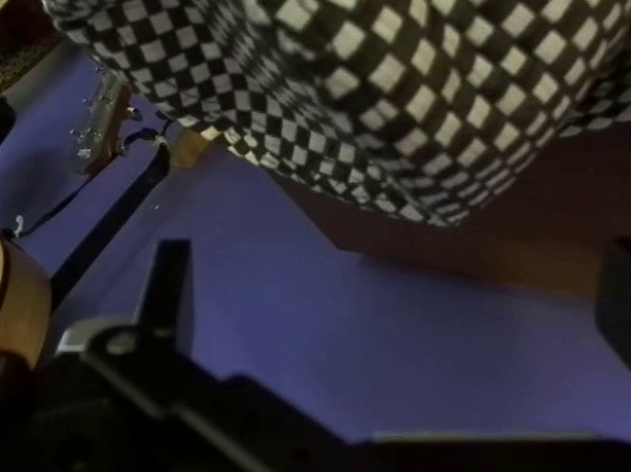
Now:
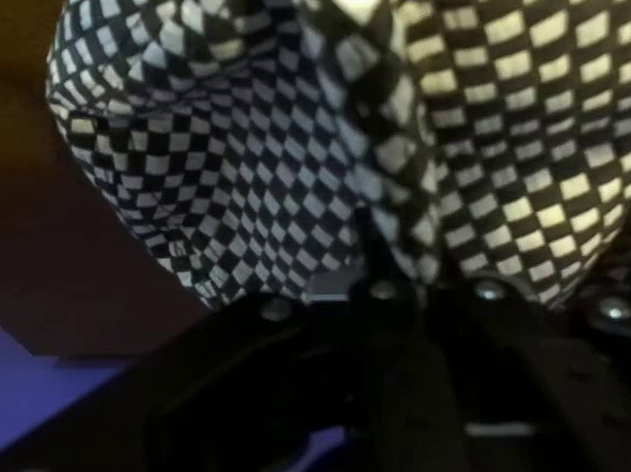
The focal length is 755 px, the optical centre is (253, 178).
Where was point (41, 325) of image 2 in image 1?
[352, 221]
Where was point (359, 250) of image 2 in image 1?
moved
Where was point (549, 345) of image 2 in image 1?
on the gripper
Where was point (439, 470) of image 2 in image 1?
on the gripper
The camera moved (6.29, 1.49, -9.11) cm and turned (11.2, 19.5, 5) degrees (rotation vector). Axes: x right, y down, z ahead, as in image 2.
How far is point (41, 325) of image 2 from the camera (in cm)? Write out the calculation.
In image 1: (352, 221)
Lens distortion: small
With the camera's turn undone = (352, 221) rotated by (-11.2, -19.5, -5) degrees = (101, 378)
Parallax in x = 101 - 41 = 60 px
Pixels from centre = 101 - 253 = -152 px
Depth = (focal length * move right - pixels from centre * move ahead) / parallax = (755 * 6.29 - (-152) * (-9.11)) / 60 = (4748.95 - 1384.72) / 60 = 3364.23 / 60 = 56.1 cm
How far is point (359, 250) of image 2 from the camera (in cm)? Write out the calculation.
In image 1: it moved, so can't triangulate
Estimated depth ≈ 14.6 cm
